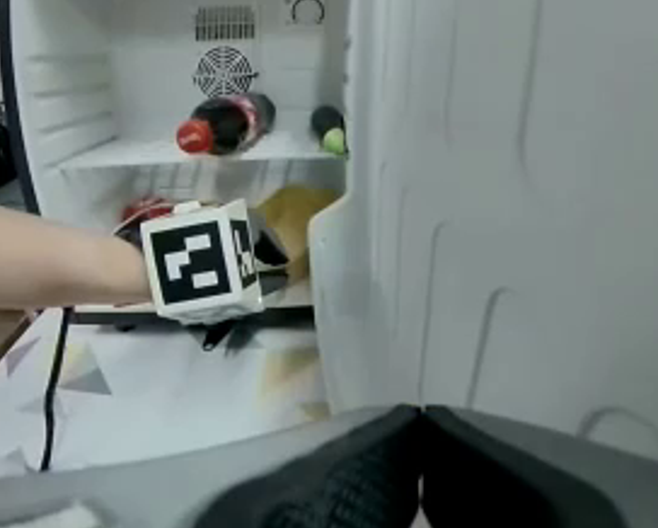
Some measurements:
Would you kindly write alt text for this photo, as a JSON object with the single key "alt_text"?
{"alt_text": "A person's arm reaches toward an open white refrigerator, with a black-and-white marker cube at the wrist and dark gripper fingers in the foreground."}
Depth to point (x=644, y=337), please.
0.069 m
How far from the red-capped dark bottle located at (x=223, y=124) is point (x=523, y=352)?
0.345 m
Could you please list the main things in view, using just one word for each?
Fridge, bottles, arm, cube, cable, gripper
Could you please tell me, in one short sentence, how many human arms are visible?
There is one human arm visible.
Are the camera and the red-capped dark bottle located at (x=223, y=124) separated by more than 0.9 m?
no
